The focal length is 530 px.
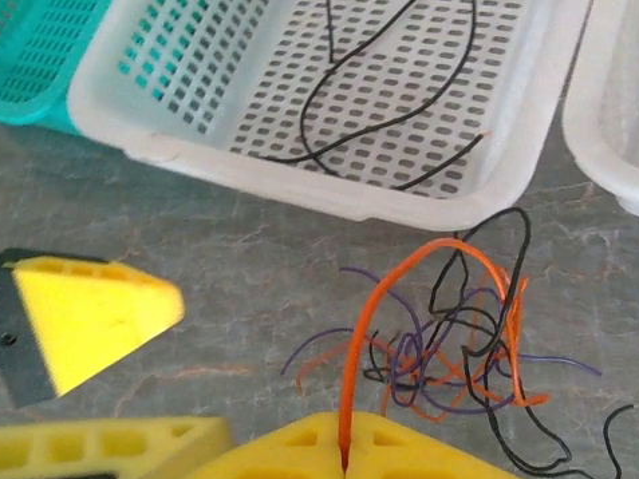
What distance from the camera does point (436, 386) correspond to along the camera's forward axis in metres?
0.294

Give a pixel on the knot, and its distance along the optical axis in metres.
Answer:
[465,347], 0.296 metres

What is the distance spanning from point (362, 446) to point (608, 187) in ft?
0.561

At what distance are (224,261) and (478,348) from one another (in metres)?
0.178

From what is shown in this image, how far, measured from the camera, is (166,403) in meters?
0.344

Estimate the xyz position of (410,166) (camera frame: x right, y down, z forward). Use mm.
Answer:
(60, -48, 340)

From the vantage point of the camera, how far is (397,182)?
33.6 cm

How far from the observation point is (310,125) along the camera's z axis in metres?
0.372

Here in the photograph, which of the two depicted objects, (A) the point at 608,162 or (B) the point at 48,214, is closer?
(A) the point at 608,162

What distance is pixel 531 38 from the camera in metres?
0.333

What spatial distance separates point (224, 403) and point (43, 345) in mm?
146

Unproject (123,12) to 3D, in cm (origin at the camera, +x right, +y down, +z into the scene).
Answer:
(-11.8, -13.8, 32.3)

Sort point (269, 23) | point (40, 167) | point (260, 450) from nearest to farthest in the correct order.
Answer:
point (260, 450), point (269, 23), point (40, 167)

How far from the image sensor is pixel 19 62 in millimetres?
502

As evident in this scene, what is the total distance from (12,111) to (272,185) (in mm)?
186

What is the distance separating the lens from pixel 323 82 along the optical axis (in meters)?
0.374

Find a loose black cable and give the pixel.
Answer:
[365, 46]

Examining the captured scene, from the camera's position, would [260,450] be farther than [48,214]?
No

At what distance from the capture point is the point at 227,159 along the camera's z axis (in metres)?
0.260
